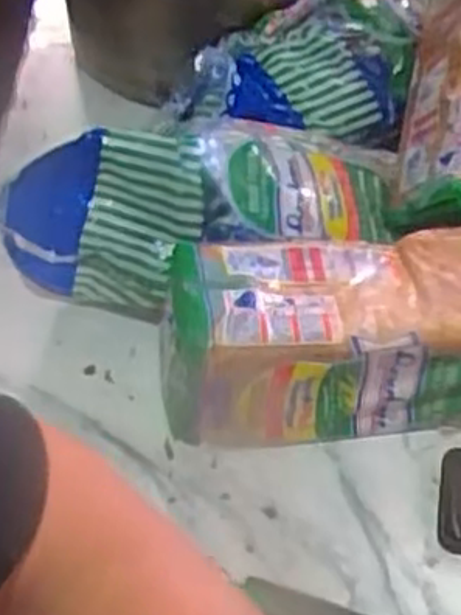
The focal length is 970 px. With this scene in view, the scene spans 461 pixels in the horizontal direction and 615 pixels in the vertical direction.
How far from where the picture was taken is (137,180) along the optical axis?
73.6 cm

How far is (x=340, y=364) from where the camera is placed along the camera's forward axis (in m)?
0.646

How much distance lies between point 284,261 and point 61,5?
1.912 feet

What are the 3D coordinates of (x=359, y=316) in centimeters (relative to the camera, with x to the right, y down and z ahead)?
(8.7, 0.6, 64.9)

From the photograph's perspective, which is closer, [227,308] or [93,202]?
[227,308]

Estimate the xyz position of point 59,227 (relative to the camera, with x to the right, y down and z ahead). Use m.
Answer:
(-0.130, -0.061, 0.751)

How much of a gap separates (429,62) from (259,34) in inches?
6.18

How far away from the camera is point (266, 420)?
68.5 cm

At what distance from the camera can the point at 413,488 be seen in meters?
0.683

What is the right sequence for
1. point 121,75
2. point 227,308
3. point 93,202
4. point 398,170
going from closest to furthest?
point 227,308
point 93,202
point 398,170
point 121,75

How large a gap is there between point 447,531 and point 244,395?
0.168m

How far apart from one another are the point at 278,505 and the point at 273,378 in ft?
0.306

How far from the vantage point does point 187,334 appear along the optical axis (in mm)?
652

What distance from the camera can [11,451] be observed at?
0.306 m

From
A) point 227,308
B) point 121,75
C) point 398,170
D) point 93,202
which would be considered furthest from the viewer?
point 121,75

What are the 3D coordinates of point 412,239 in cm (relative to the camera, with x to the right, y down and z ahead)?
(13.6, -5.0, 71.5)

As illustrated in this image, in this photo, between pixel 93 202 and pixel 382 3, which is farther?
pixel 382 3

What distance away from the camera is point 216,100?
834 millimetres

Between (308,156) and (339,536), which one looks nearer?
(339,536)

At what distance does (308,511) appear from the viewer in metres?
0.672

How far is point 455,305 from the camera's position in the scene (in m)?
0.667

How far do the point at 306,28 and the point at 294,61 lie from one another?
0.038 m

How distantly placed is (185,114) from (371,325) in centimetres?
31.1
